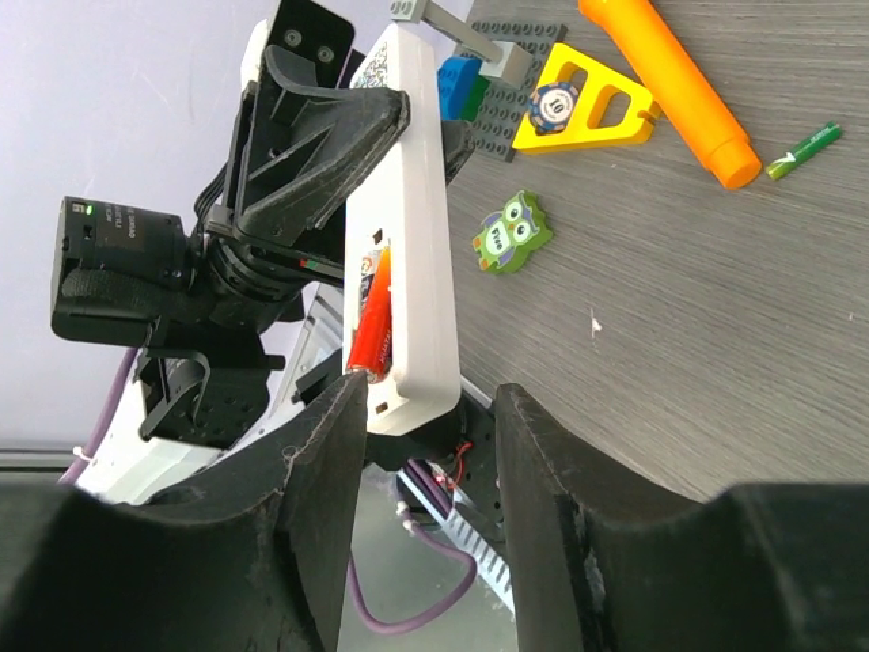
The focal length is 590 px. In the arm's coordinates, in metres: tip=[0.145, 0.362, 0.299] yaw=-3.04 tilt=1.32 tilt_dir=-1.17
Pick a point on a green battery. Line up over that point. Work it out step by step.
Green battery: pixel (804, 148)
Where the gripper would land: (428, 394)
Offset right in the picture ≈ 0.029 m
Offset up in the picture ≈ 0.179 m
Picture right, in the arm's axes = (cos(yaw), sin(yaw)) = (cos(-3.04), sin(-3.04)) = (-0.995, -0.101)
Picture up, in the arm's axes = (-sin(yaw), cos(yaw)) = (0.101, -0.995)
Move = offset right × picture right + offset up × picture up = 0.029 × (-0.995, -0.101) + 0.179 × (0.101, -0.995) = (-0.011, -0.181) m
Goal = tip + move = (0.145, 0.362) + (-0.011, -0.181) = (0.134, 0.181) m
Length of the move = √((-0.011)² + (-0.181)²) = 0.181 m
Lined up before moving (within 0.02 m)? 0.181 ≥ 0.02, so no
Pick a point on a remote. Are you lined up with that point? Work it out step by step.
Remote: pixel (416, 231)
Where the gripper would land: (428, 394)
Offset right in the picture ≈ -0.007 m
Offset up in the picture ≈ 0.048 m
Picture right, in the arm's axes = (cos(yaw), sin(yaw)) = (cos(-3.04), sin(-3.04)) = (-0.995, -0.101)
Picture up, in the arm's axes = (-sin(yaw), cos(yaw)) = (0.101, -0.995)
Move = offset right × picture right + offset up × picture up = -0.007 × (-0.995, -0.101) + 0.048 × (0.101, -0.995) = (0.012, -0.047) m
Goal = tip + move = (0.145, 0.362) + (0.012, -0.047) = (0.157, 0.315) m
Length of the move = √(0.012² + (-0.047)²) = 0.049 m
Lined up (within 0.02 m)? 0.049 ≥ 0.02, so no
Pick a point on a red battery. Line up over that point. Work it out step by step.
Red battery: pixel (371, 322)
Where the gripper would land: (428, 394)
Offset right in the picture ≈ -0.015 m
Offset up in the picture ≈ 0.021 m
Picture right, in the arm's axes = (cos(yaw), sin(yaw)) = (cos(-3.04), sin(-3.04)) = (-0.995, -0.101)
Picture up, in the arm's axes = (-sin(yaw), cos(yaw)) = (0.101, -0.995)
Move = offset right × picture right + offset up × picture up = -0.015 × (-0.995, -0.101) + 0.021 × (0.101, -0.995) = (0.017, -0.019) m
Goal = tip + move = (0.145, 0.362) + (0.017, -0.019) = (0.162, 0.343) m
Length of the move = √(0.017² + (-0.019)²) = 0.025 m
Lined up before moving (within 0.02 m)? 0.025 ≥ 0.02, so no
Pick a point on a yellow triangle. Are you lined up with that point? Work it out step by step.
Yellow triangle: pixel (583, 106)
Where the gripper would land: (428, 394)
Offset right in the picture ≈ -0.111 m, after correcting for the viewing angle (in raw pixels, the point is right of the landing spot)
Offset up in the picture ≈ 0.283 m
Picture right, in the arm's axes = (cos(yaw), sin(yaw)) = (cos(-3.04), sin(-3.04)) = (-0.995, -0.101)
Picture up, in the arm's axes = (-sin(yaw), cos(yaw)) = (0.101, -0.995)
Move = offset right × picture right + offset up × picture up = -0.111 × (-0.995, -0.101) + 0.283 × (0.101, -0.995) = (0.139, -0.270) m
Goal = tip + move = (0.145, 0.362) + (0.139, -0.270) = (0.284, 0.092) m
Length of the move = √(0.139² + (-0.270)²) = 0.304 m
Lined up (within 0.02 m)? 0.304 ≥ 0.02, so no
